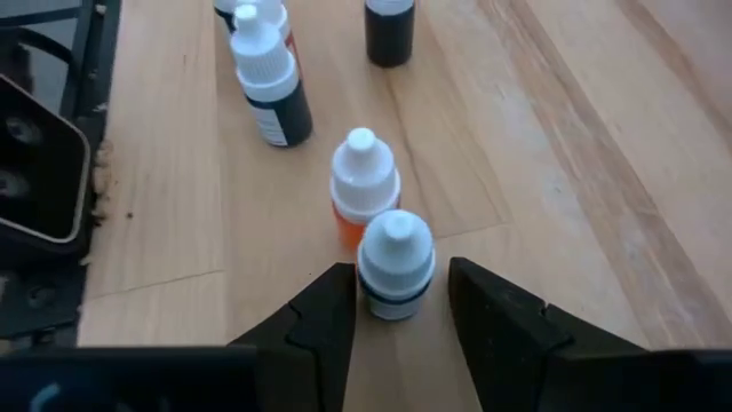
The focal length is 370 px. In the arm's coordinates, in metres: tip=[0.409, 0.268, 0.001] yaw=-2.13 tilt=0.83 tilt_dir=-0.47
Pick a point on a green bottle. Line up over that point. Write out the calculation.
Green bottle: at (397, 266)
Spot straight below the gripper: (403, 271)
Gap right in the picture ≈ -0.002 m
Gap up in the picture ≈ -0.008 m
Picture right, in the arm's axes = (cos(yaw), sin(yaw)) = (cos(-2.13), sin(-2.13)) = (-0.531, -0.848)
Picture up, in the arm's axes = (-sin(yaw), cos(yaw)) = (0.848, -0.531)
Move = gap right × picture right + gap up × picture up = -0.002 × (-0.531, -0.848) + (-0.008) × (0.848, -0.531) = (-0.006, 0.006) m
New position = tip + move = (0.409, 0.268) + (-0.006, 0.006) = (0.403, 0.274) m
Length of the move = √((-0.006)² + 0.006²) = 0.008 m
Lined up before moving (within 0.02 m)? 0.008 < 0.02, so yes
